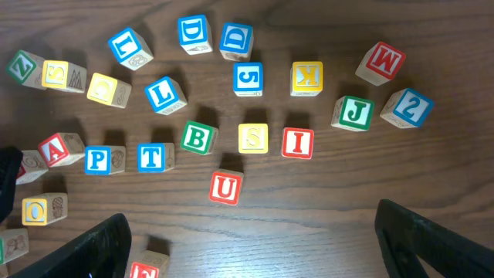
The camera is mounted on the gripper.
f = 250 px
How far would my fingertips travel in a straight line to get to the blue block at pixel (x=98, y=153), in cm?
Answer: 23.9 centimetres.
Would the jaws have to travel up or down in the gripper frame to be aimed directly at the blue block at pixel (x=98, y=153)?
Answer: Down.
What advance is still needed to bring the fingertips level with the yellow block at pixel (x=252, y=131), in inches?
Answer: 6.5 inches.
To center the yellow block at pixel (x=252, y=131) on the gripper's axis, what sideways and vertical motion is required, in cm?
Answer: 0.7 centimetres to the right; 3.0 centimetres down.
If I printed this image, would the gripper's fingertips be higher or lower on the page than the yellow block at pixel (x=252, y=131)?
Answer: Lower.
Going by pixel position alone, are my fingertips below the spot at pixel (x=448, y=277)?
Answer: No.
